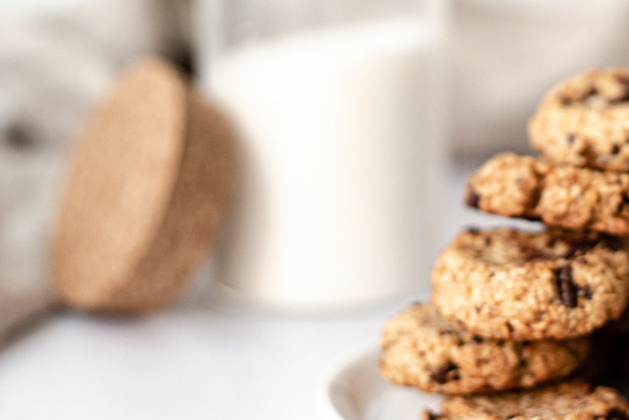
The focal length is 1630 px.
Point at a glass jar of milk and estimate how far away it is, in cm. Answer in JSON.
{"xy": [326, 113], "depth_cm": 56.6}
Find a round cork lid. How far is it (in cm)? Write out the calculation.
Pixel: (142, 195)
Endpoints: (102, 311), (182, 77)
Apparent size = sqrt((182 - 102)^2 + (311 - 77)^2) = 247 px
Real size ≈ 8.5 cm
Distance = focal length * real size / apparent size = 1630 * 8.5 / 247 = 56.1 cm
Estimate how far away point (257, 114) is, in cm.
57.3
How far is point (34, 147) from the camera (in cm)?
71.2
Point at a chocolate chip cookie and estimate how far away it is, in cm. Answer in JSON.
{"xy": [583, 197], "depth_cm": 45.8}
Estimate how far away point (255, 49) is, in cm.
58.3
